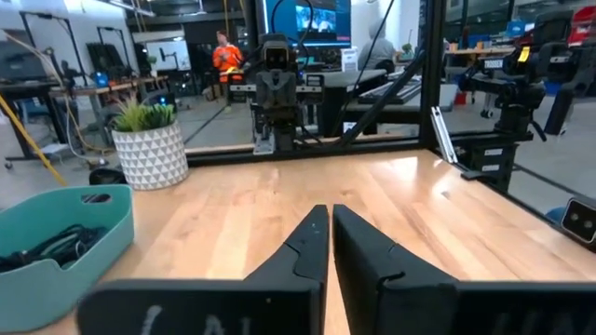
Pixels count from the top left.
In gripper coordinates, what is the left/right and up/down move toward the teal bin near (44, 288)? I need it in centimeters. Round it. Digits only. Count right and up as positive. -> -25, -15
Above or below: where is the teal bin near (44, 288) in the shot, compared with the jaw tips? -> below
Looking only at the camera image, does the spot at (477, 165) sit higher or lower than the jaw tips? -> higher
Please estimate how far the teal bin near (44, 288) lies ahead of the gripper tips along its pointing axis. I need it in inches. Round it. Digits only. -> 5
